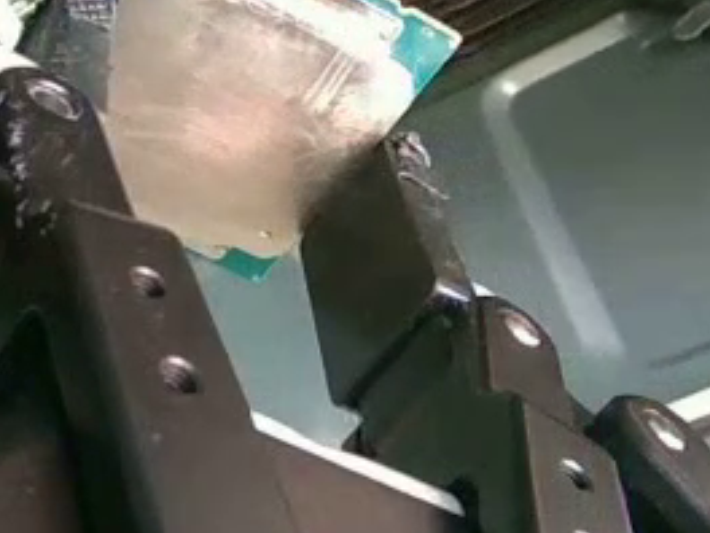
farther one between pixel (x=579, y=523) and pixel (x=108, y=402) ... pixel (x=579, y=523)
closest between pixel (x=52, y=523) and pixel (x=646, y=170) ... pixel (x=52, y=523)
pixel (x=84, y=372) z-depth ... 0.076 m
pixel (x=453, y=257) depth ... 0.136 m
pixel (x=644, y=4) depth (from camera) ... 0.340 m
